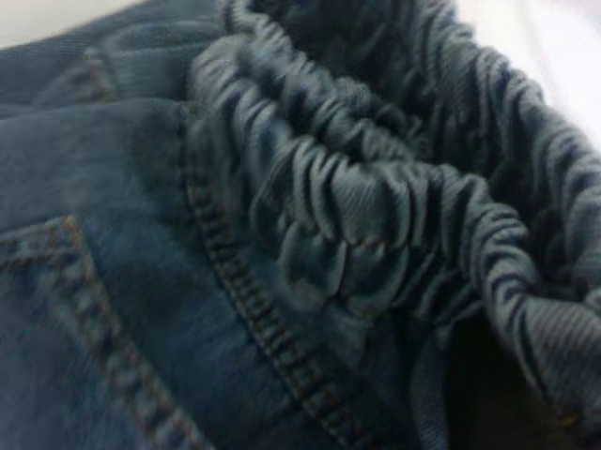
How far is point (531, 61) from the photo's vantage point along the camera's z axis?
24.7 centimetres

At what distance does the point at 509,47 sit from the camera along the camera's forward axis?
24.4cm

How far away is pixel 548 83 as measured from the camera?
24.8cm

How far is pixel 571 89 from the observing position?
25.3cm
